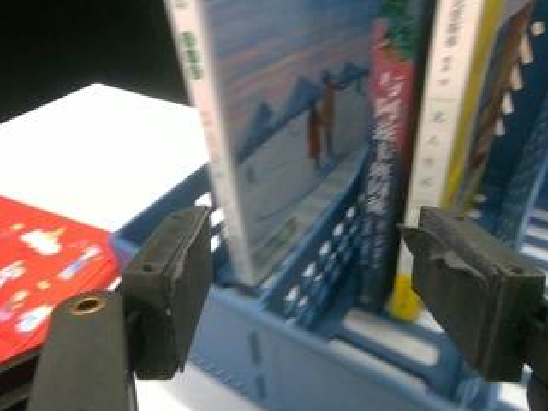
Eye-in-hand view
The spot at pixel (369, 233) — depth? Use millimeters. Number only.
192
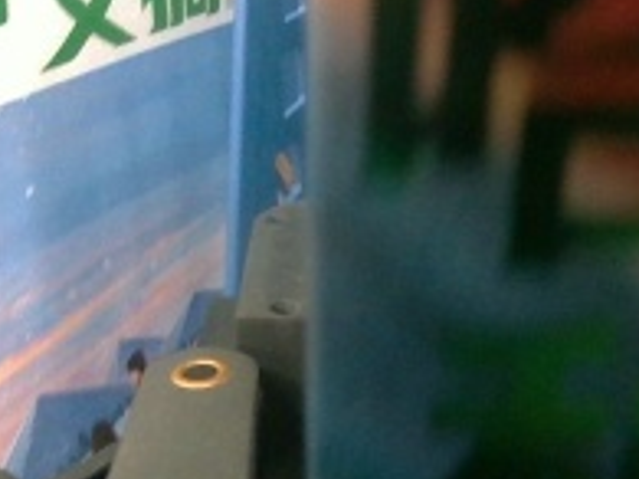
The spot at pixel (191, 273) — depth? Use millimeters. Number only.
215
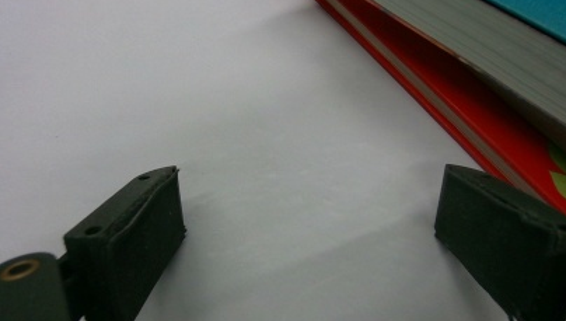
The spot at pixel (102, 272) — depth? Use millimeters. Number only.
57
